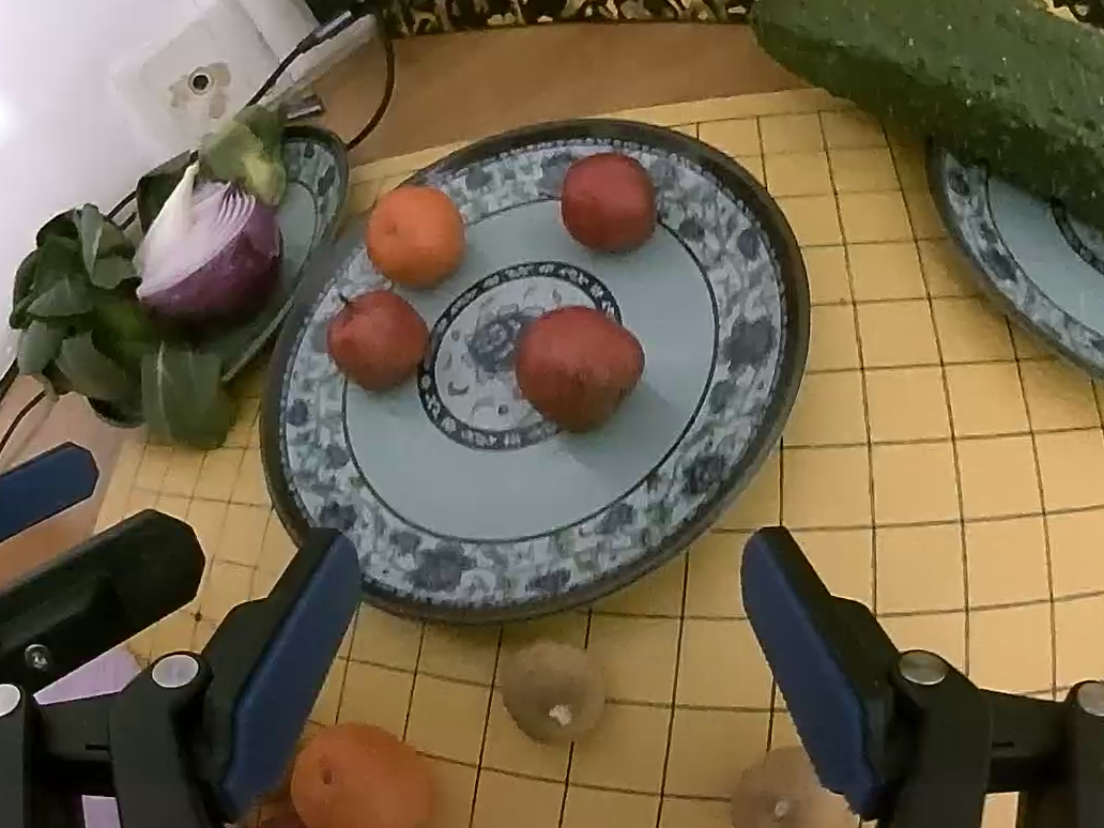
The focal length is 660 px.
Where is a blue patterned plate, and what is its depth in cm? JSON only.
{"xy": [477, 512], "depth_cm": 17.8}
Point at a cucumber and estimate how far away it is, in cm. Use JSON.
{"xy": [965, 63], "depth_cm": 14.5}
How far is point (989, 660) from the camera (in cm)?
11.7
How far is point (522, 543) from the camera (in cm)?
16.7
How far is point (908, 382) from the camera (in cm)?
16.0
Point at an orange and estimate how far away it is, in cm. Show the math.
Pixel: (412, 227)
Edge pixels: (414, 185), (414, 288)
Size in the image = 288 - 185 = 103 px
True size ≈ 3.5 cm
Distance from the camera = focal length × true size / size in the image = 660 × 3.5 / 103 = 22.4 cm
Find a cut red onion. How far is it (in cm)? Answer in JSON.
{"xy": [210, 246], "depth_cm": 21.8}
